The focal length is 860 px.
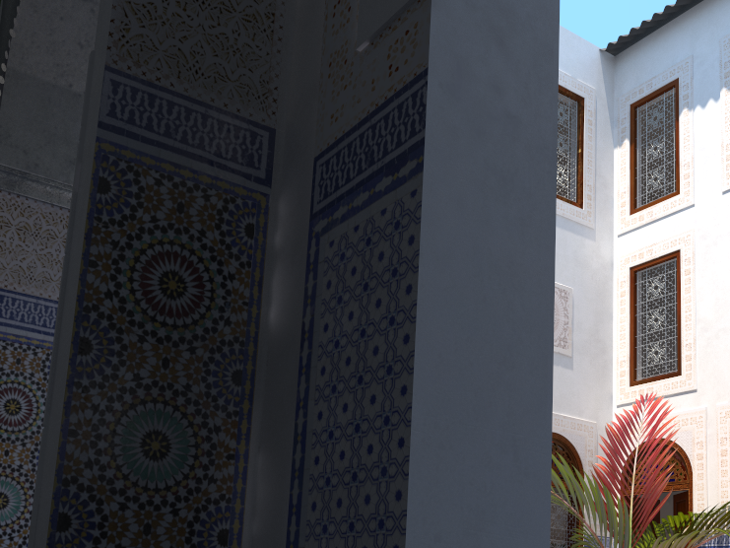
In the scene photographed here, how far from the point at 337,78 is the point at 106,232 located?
1.24ft

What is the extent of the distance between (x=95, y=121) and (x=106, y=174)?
85 millimetres

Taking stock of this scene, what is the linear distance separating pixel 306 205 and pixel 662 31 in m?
6.85

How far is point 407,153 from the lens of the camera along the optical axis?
105 cm

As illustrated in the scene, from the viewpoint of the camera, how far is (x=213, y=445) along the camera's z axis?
1.20 m

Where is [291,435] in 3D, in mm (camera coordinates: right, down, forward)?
(-101, 217, 1159)

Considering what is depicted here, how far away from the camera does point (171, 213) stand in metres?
1.27

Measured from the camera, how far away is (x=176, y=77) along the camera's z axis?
1341 mm

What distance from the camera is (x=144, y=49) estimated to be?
1325 mm

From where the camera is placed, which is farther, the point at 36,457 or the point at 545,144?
the point at 36,457

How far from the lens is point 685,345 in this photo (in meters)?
6.27

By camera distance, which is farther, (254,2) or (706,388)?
(706,388)

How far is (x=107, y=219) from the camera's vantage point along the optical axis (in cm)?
122

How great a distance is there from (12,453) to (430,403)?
5.55 feet

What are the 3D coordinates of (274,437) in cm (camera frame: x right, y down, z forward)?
(-13, 23, 120)

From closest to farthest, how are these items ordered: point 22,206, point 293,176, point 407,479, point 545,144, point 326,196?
point 545,144, point 407,479, point 326,196, point 293,176, point 22,206

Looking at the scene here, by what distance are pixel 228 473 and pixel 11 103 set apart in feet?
4.81

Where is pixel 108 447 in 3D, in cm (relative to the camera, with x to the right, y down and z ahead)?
(-34, 23, 112)

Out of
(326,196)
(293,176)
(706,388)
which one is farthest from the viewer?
(706,388)

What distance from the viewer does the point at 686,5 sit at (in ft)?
24.2

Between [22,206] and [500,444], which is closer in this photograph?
[500,444]

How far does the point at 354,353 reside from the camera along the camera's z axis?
3.42 ft

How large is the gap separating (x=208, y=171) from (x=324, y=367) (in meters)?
0.39
